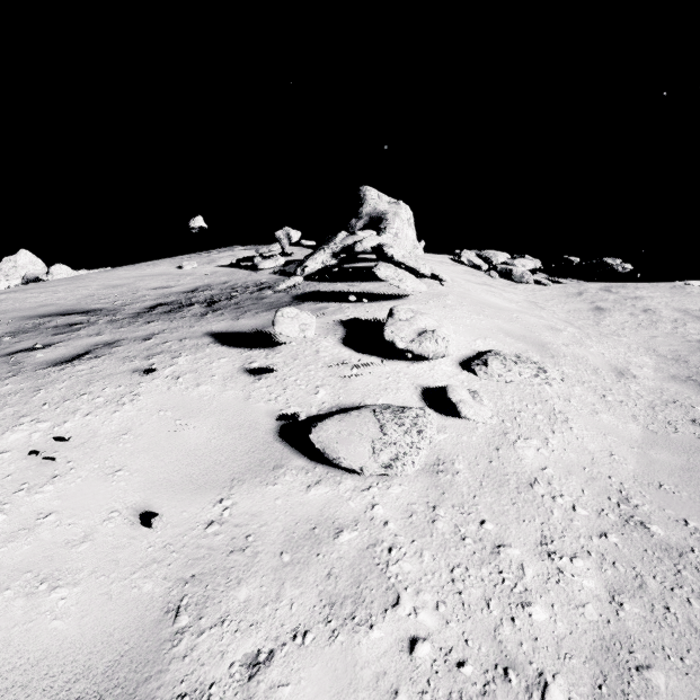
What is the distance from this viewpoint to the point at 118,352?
4.39m

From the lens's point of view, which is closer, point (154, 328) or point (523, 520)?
point (523, 520)

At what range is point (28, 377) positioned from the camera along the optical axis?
148 inches

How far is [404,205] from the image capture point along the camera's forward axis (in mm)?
13803

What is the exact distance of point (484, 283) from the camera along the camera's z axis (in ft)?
35.3

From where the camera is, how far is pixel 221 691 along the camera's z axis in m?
1.42

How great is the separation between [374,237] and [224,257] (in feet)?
22.1

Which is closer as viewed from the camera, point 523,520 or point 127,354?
point 523,520

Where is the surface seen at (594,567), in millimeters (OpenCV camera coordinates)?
(1428, 1270, 2106)

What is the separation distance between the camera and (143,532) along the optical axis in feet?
6.89

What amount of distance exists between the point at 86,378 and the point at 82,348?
1254 mm

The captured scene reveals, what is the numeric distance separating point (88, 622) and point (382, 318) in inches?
176

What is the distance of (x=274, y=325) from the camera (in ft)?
12.6

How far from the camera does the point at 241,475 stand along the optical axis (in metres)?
2.62

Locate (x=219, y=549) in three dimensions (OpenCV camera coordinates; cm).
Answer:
(-74, 113, 203)

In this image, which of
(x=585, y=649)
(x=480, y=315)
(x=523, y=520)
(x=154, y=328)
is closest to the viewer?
(x=585, y=649)

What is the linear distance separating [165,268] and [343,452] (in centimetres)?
1159

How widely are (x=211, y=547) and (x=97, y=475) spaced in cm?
112

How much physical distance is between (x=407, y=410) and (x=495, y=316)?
380 cm

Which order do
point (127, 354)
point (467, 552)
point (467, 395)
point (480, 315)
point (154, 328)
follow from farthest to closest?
point (480, 315) > point (154, 328) > point (127, 354) > point (467, 395) > point (467, 552)

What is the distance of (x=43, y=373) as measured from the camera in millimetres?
3822

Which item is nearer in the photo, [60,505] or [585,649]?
[585,649]

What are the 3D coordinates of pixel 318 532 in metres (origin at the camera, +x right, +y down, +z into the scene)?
(-0.19, 1.12, 2.20)
